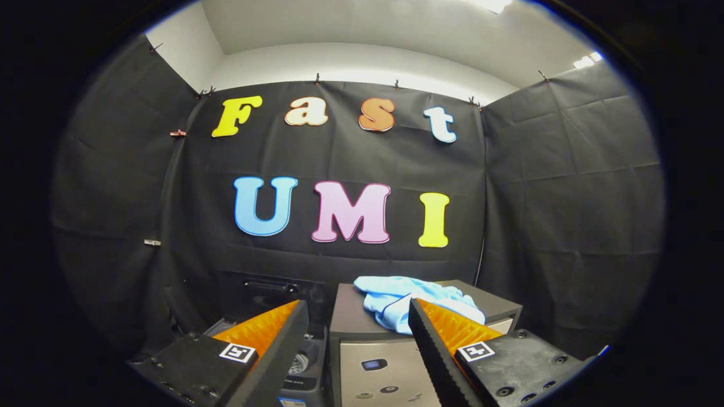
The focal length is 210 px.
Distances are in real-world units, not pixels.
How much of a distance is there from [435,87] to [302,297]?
1.498 metres

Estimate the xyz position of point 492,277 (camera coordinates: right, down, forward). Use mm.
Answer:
(692, 440, 899)

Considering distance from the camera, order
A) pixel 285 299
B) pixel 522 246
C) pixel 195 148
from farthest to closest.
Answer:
pixel 195 148
pixel 522 246
pixel 285 299

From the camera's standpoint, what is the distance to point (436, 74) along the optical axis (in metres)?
1.172

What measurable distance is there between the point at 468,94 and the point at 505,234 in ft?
3.602

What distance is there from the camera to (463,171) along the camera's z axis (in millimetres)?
1063

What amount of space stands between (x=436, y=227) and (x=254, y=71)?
166.7 centimetres

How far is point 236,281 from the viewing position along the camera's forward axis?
0.554m

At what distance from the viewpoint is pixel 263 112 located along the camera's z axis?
3.278 ft

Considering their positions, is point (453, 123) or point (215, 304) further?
point (453, 123)

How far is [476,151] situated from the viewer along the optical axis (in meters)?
1.083

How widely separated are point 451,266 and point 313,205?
0.769 m

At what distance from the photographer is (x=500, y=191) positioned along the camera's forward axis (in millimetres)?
960

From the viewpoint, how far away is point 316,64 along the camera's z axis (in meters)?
1.114

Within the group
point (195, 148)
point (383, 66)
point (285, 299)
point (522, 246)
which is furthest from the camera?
point (383, 66)

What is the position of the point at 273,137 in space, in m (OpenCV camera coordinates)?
(-0.455, -0.395, 0.980)

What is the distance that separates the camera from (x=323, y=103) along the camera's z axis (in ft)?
3.426

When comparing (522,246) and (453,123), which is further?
(453,123)

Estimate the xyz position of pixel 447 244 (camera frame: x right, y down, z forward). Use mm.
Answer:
(432, 236, 992)

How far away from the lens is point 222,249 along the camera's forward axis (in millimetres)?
860

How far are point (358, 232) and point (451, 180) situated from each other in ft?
1.894

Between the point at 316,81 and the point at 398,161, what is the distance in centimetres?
75.7
